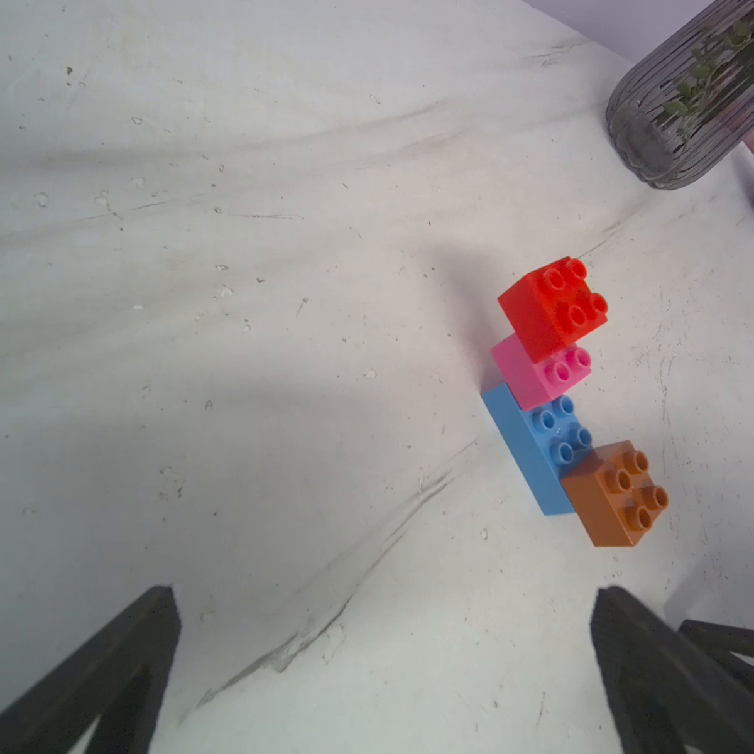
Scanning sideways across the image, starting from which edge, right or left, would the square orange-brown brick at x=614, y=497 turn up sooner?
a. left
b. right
b

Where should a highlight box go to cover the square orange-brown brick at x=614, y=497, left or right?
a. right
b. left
a

